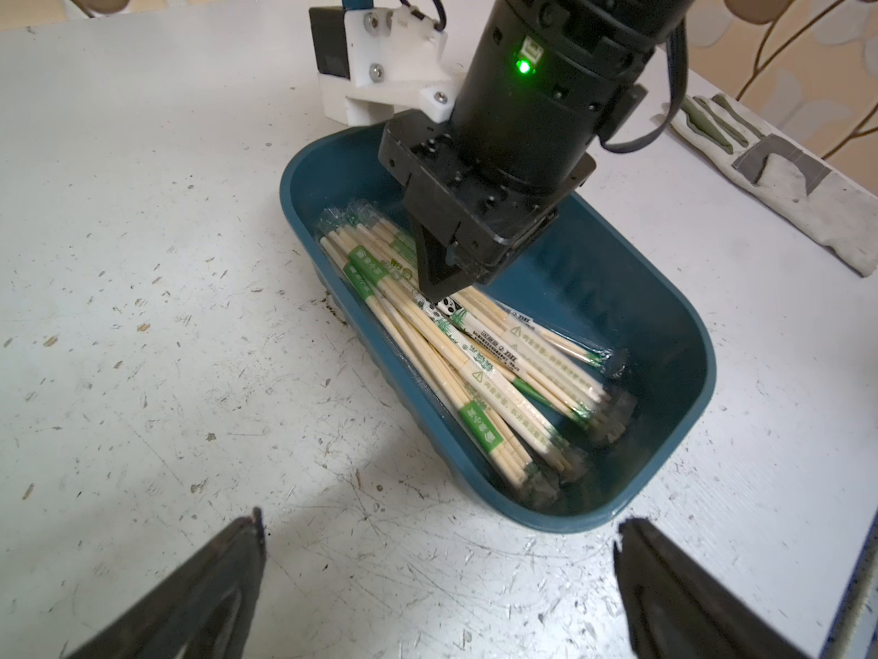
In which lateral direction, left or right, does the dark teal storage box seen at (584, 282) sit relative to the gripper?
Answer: right
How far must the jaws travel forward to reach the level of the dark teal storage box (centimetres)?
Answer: ~18.8 cm
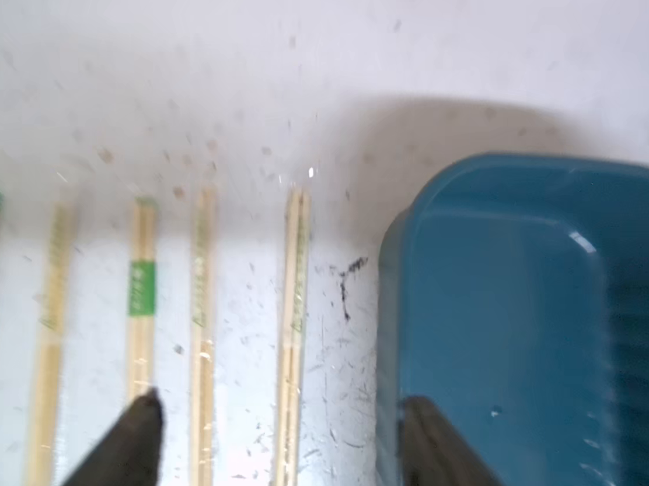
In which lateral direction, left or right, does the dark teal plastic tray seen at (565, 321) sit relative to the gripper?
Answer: right
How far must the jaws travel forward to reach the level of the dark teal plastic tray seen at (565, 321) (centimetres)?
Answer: ~11.3 cm
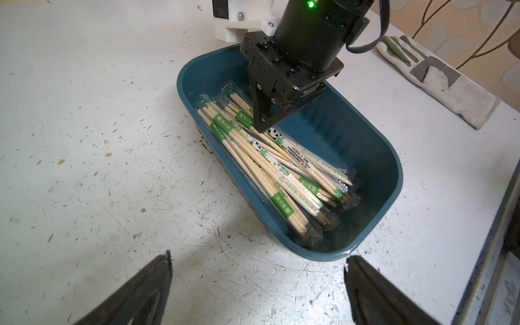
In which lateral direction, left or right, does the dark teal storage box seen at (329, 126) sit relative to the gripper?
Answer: right
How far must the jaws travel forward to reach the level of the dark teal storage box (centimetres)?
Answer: ~18.8 cm
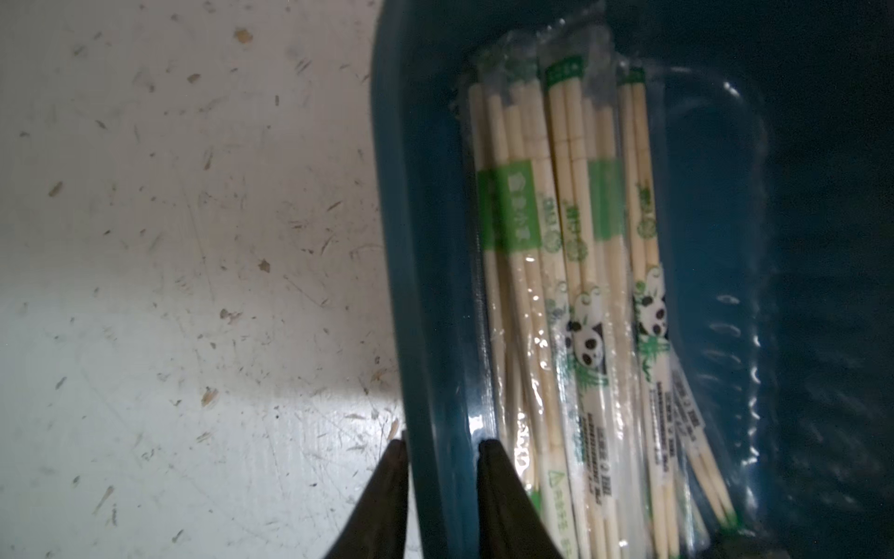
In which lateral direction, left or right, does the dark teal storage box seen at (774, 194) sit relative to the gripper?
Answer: right
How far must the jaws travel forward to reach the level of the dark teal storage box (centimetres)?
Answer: ~7.0 cm
